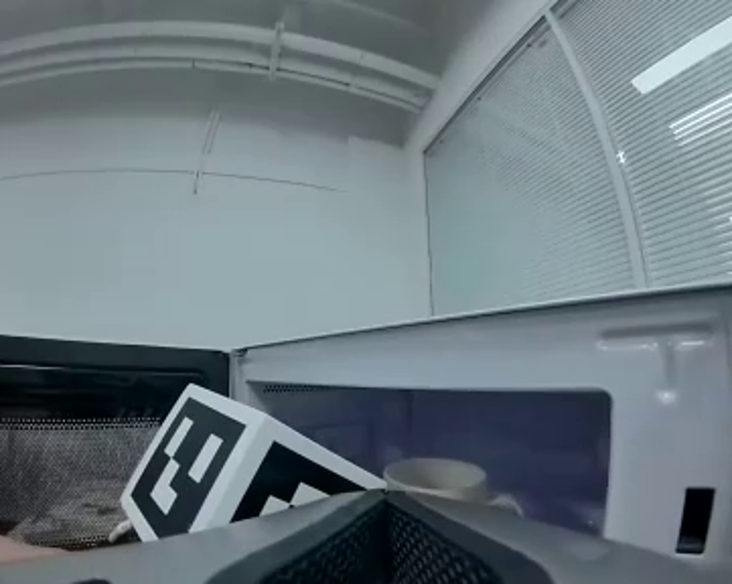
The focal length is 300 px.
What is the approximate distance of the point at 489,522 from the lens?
0.07 m

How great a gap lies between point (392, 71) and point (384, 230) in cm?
102.3

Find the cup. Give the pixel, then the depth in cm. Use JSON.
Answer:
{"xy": [436, 481], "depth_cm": 21.3}

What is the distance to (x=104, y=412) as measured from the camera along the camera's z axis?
0.20 metres

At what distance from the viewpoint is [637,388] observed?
0.08 m

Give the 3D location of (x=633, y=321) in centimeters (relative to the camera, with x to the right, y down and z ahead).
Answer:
(9.1, 0.6, 8.4)

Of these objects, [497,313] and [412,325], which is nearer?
[497,313]

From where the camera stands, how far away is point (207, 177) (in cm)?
184.5

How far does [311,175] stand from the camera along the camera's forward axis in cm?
204.4

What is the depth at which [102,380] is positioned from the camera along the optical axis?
203 mm

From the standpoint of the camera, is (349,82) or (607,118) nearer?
(607,118)

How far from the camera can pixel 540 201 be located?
3.475 ft

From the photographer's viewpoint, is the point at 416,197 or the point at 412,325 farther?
the point at 416,197

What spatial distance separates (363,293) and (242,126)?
1444 millimetres

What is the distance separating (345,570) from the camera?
0.07m

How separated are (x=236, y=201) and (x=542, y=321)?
80.22 inches

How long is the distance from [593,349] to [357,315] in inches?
70.06

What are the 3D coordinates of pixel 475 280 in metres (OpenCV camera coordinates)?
(0.511, -0.062, 1.394)
